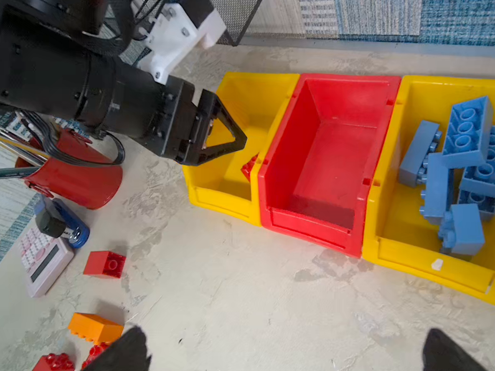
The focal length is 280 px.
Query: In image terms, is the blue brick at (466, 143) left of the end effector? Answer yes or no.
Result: no
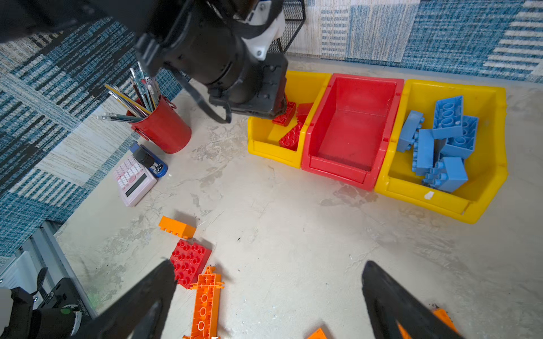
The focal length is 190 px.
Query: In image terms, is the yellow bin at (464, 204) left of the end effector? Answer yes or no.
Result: no
